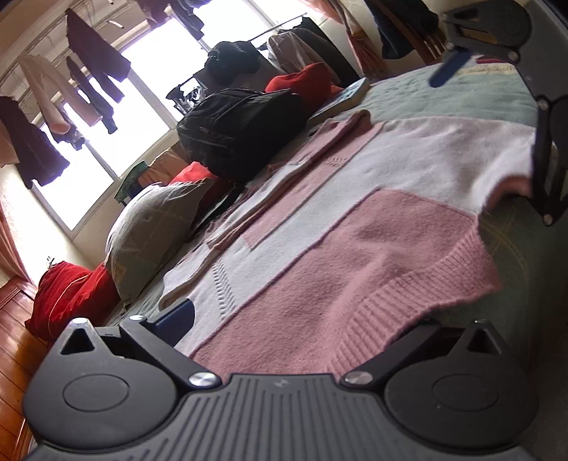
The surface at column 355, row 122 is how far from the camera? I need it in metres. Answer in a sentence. In camera coordinates, the surface at column 355, row 122 has a depth of 0.418 metres.
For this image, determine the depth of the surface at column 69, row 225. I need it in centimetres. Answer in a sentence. Along the camera's viewing axis, the surface at column 69, row 225 is 209.8 centimetres out.
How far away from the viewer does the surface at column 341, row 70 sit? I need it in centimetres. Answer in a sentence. The estimated depth of the surface at column 341, row 70 from the camera is 178.6 centimetres.
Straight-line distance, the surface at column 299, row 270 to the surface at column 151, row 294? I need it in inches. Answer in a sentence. In the real scene, the surface at column 299, row 270 and the surface at column 151, row 294 are separated by 18.7 inches, point to point.
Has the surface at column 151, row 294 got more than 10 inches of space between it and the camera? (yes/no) yes
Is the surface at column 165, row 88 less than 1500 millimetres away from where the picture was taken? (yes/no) no
